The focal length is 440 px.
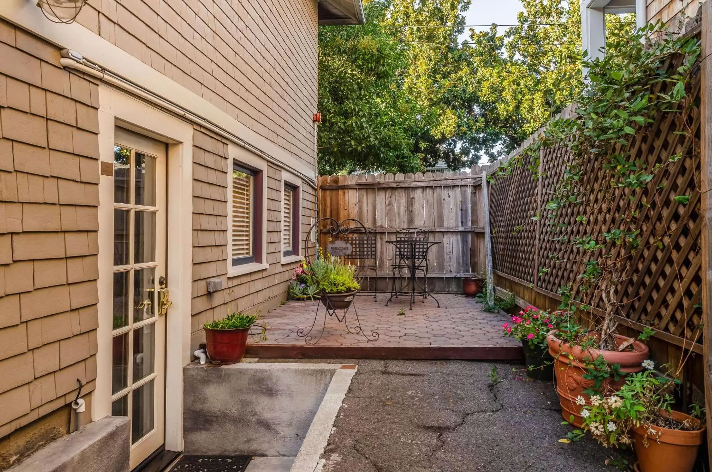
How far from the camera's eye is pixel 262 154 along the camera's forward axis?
5.11 meters

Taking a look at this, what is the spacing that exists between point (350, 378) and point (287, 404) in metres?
0.58

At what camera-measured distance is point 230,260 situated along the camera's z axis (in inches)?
169

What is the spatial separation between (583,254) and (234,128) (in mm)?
3326

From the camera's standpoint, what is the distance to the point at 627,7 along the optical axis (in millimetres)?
5512

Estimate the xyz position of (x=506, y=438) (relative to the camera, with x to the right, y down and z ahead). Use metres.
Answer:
(0.85, 1.14, 2.51)

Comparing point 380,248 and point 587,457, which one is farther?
point 380,248

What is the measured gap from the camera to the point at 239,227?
479 centimetres

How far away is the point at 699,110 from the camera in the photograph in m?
2.11

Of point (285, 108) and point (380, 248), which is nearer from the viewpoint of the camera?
point (285, 108)

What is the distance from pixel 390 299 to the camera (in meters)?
6.30

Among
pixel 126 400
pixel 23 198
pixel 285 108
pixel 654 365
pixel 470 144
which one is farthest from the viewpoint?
pixel 470 144

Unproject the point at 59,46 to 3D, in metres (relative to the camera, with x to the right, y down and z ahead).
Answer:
(-1.49, -0.95, 2.23)

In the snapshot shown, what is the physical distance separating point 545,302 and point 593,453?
2123 millimetres

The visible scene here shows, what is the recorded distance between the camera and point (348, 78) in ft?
34.7

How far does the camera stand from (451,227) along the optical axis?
24.5 ft

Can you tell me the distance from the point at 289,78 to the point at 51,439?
5.29 meters

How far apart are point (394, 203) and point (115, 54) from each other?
5466 mm

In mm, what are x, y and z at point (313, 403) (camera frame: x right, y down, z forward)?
(-334, 1315, 3479)

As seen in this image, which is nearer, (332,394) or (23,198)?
(23,198)

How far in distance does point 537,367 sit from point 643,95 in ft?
6.61

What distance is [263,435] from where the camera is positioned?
11.9 feet

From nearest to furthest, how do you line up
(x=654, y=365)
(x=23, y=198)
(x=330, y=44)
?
(x=23, y=198) → (x=654, y=365) → (x=330, y=44)
